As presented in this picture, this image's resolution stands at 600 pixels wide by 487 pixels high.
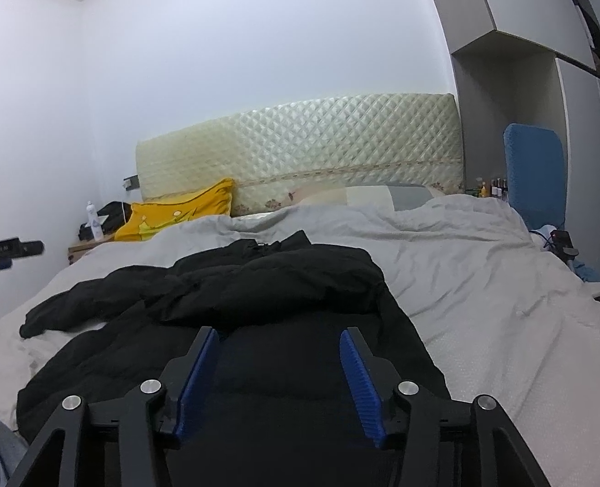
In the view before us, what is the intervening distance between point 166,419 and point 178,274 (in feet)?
1.94

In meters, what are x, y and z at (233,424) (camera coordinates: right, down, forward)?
(-0.055, 0.156, 0.202)

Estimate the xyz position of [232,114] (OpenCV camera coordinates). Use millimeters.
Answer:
(-321, -646, 1266)

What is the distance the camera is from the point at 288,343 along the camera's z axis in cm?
33.6

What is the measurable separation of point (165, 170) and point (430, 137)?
1.36 metres

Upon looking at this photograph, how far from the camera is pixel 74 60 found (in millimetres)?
1160

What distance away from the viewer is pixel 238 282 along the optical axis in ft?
1.40

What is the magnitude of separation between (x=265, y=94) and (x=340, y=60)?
0.42 meters

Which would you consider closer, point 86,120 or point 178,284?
point 178,284

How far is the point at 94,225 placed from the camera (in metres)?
1.22

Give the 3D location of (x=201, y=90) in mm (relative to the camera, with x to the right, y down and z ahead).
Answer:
(-512, -836, 1291)

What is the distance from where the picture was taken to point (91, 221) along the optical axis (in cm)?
120.2

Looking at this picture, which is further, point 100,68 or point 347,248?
point 100,68

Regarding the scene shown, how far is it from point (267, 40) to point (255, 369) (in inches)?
58.74

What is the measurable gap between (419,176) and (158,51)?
1603mm

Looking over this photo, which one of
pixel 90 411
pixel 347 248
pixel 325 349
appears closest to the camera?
pixel 90 411

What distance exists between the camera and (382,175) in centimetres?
124.9

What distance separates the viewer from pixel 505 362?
288mm

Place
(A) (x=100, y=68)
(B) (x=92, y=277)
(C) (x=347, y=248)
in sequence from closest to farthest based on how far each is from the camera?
1. (C) (x=347, y=248)
2. (B) (x=92, y=277)
3. (A) (x=100, y=68)

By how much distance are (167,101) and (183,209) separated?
0.69 meters

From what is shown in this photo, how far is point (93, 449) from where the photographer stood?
4.5cm

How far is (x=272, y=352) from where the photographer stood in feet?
1.04

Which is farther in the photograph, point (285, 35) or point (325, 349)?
point (285, 35)
